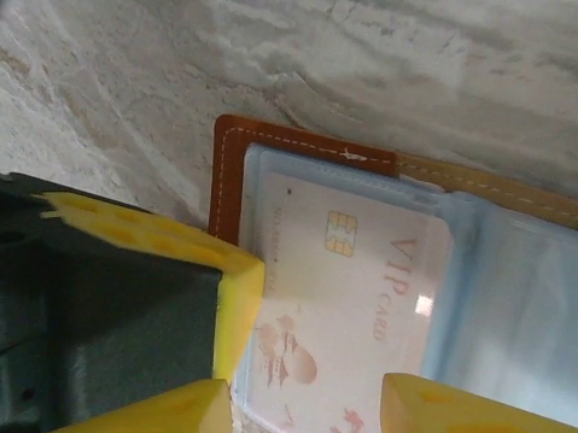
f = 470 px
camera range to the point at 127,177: 179 mm
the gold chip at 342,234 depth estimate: 124 mm
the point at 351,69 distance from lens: 120 mm
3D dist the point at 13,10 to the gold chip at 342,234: 163 mm
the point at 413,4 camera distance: 108 mm
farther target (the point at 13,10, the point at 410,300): the point at 13,10
